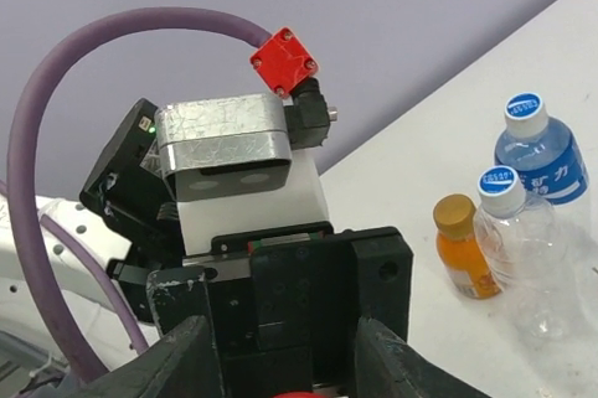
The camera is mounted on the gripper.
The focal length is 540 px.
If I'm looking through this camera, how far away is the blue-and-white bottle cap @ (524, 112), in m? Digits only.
0.420
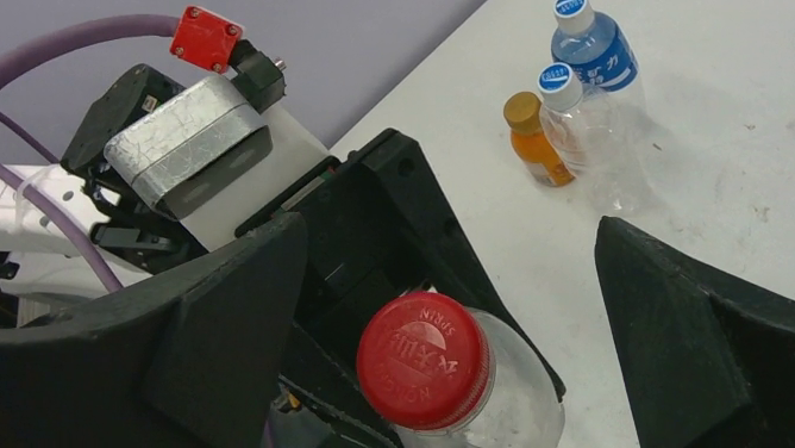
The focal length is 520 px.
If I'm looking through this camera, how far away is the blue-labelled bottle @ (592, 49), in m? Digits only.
0.457
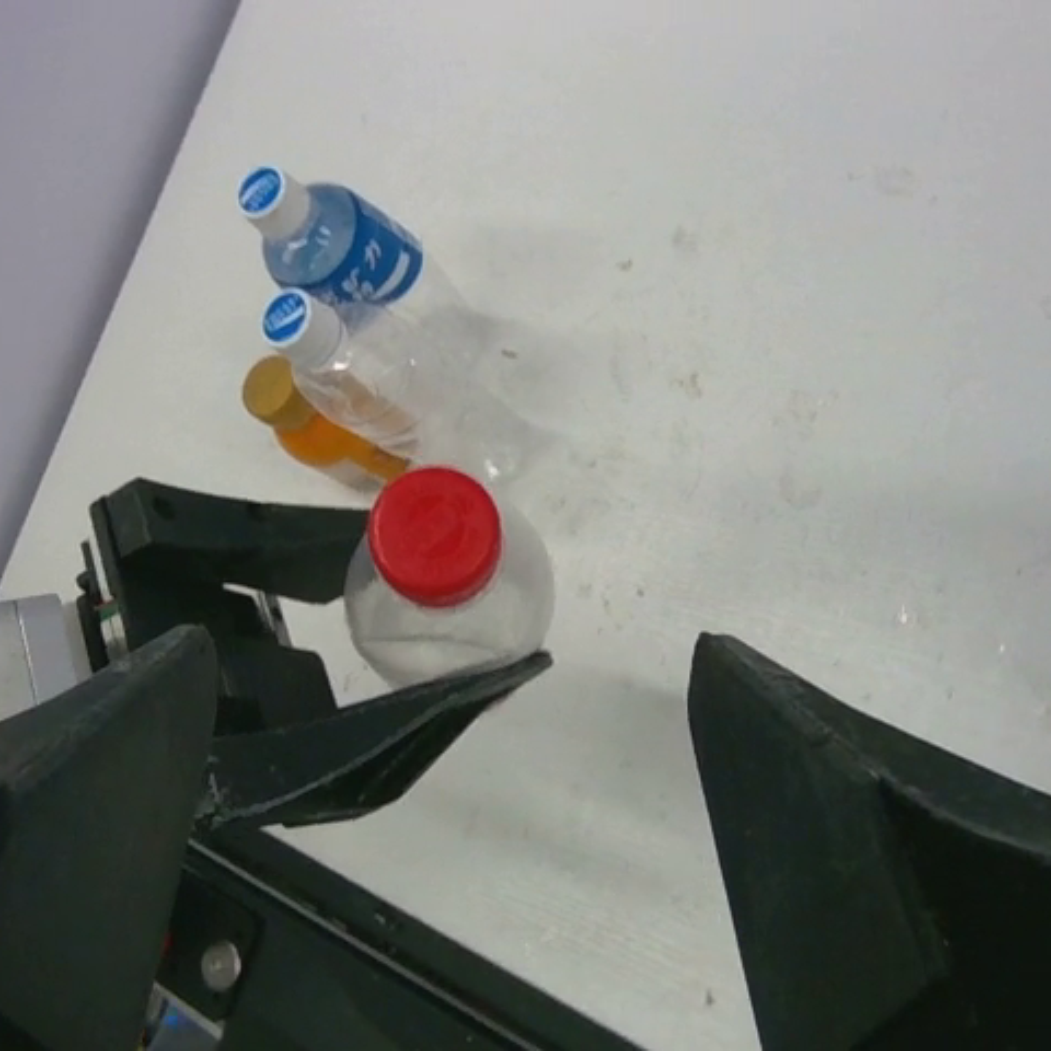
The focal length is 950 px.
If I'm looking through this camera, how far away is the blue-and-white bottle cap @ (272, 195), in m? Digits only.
0.465
